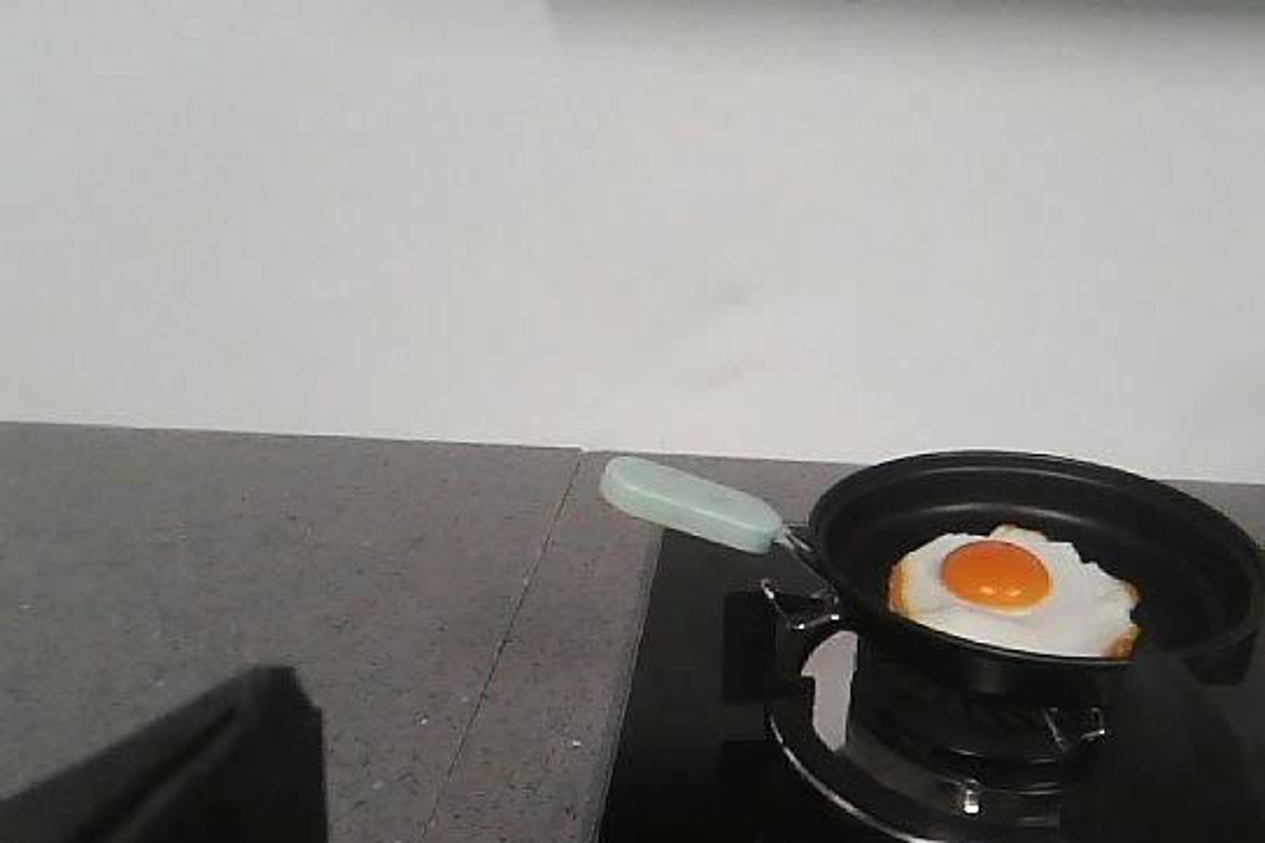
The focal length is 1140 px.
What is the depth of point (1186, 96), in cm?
61.1
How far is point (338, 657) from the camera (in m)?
0.498
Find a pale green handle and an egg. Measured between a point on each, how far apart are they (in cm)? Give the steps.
Pale green handle: at (648, 490), depth ≈ 38.7 cm
Egg: at (1012, 588), depth ≈ 41.4 cm
Offset in the image plane ≈ 13.4 cm
Depth offset = 41.4 - 38.7 = 2.7 cm
Distance = √(offset in the image plane² + depth offset²) = √(13.4² + 2.7²) = 13.7 cm
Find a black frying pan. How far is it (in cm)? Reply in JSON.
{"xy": [1198, 571], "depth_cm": 43.9}
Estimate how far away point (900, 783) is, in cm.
41.4
